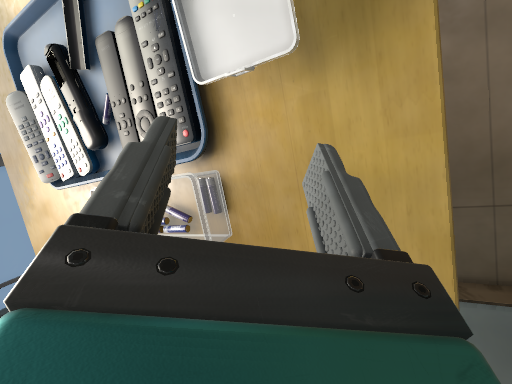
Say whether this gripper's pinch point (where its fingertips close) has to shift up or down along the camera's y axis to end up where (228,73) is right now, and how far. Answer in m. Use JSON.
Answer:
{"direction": "up", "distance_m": 0.078}

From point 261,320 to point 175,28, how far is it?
330 millimetres

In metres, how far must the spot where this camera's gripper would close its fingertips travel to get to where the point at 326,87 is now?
0.143

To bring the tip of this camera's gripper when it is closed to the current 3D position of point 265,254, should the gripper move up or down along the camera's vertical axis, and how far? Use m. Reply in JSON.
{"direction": "down", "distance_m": 0.036}

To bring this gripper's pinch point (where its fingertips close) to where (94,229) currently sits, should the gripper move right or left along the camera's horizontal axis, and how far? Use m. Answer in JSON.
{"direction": "left", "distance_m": 0.031}

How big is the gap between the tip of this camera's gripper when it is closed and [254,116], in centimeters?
15.4

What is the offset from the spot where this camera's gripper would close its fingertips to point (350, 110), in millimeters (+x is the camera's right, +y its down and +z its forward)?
(89, -51, 95)

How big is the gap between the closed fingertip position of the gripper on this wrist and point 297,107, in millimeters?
140

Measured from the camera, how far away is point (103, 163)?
17.29 inches

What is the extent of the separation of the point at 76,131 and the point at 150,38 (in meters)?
0.211

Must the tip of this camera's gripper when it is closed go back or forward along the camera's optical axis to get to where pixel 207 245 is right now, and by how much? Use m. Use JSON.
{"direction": "back", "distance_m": 0.086}

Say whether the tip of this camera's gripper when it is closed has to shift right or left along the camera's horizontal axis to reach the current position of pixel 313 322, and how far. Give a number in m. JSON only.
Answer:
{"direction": "right", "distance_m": 0.017}

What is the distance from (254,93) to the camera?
11.35 inches

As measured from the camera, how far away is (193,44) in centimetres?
26.2

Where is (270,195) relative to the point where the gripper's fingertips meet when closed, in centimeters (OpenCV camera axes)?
(2.2, 2.5, 15.6)

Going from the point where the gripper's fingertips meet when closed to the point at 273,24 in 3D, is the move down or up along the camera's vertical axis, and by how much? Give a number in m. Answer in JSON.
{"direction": "up", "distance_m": 0.112}

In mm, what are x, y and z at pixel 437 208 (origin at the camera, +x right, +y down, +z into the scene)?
(151, 14, 233)

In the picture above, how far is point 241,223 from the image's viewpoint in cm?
33.7

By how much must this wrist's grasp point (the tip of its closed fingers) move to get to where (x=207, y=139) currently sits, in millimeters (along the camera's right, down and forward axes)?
(-48, -38, 162)
